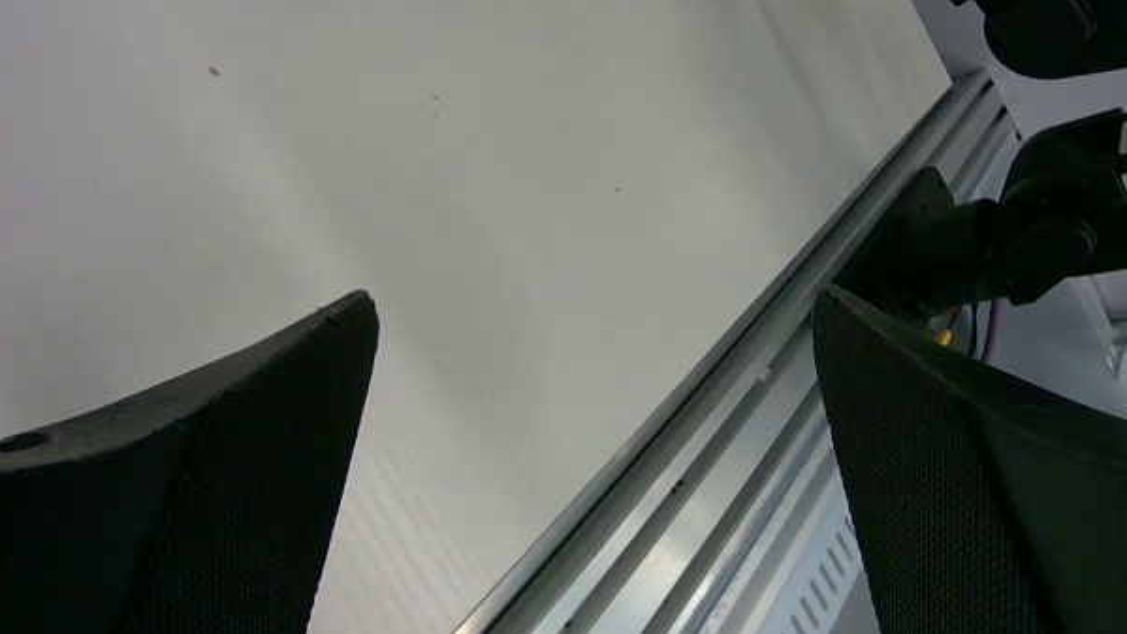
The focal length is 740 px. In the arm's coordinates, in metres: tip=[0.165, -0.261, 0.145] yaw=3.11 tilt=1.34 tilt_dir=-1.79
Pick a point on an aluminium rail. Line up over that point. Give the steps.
Aluminium rail: pixel (736, 397)
Where the gripper would land: (343, 390)
Error right in the image ≈ 0.199 m
Error up in the image ≈ 0.016 m
Image right, in the arm's axes = (cos(yaw), sin(yaw)) = (cos(3.11), sin(3.11)) = (-1.000, 0.032)
Image up, in the arm's axes = (-sin(yaw), cos(yaw)) = (-0.032, -1.000)
Move = error right × image right + error up × image up = 0.199 × (-1.000, 0.032) + 0.016 × (-0.032, -1.000) = (-0.200, -0.010) m
Target = tip + move = (0.165, -0.261) + (-0.200, -0.010) = (-0.035, -0.271) m
Distance to move = √((-0.200)² + (-0.010)²) = 0.200 m
Lined up before the move (within 0.02 m)? 0.200 ≥ 0.02, so no
